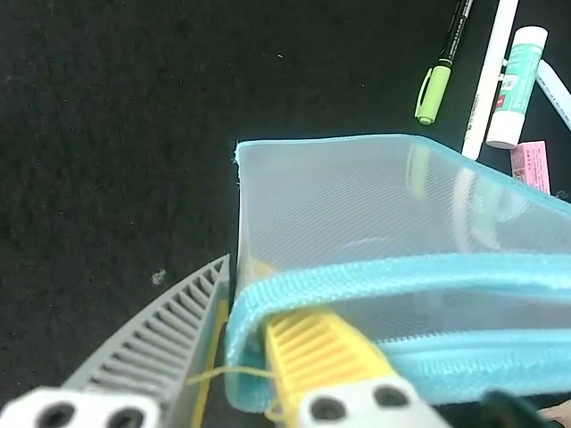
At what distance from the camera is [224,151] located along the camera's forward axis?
349mm

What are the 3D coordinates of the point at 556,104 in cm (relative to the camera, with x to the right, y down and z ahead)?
(23.0, -9.4, 34.2)

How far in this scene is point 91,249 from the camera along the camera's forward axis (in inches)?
13.21

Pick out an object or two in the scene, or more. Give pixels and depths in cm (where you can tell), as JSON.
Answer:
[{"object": "green highlighter", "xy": [434, 89], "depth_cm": 34.9}, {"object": "pouch", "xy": [357, 205]}]

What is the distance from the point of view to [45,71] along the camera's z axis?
1.240ft

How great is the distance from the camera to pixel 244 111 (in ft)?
1.17

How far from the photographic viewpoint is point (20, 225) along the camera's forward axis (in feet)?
1.13

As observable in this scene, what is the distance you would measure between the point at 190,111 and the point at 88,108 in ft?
0.31

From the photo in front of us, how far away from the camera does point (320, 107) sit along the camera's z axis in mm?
354

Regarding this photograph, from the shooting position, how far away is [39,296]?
12.94 inches

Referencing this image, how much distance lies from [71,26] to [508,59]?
0.41 m

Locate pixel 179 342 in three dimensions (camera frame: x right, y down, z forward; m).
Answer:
(-0.025, 0.030, 0.096)

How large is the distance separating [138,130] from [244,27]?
13.7cm

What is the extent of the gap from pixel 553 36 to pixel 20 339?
1.708 ft

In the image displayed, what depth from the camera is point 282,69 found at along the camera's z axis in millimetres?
364
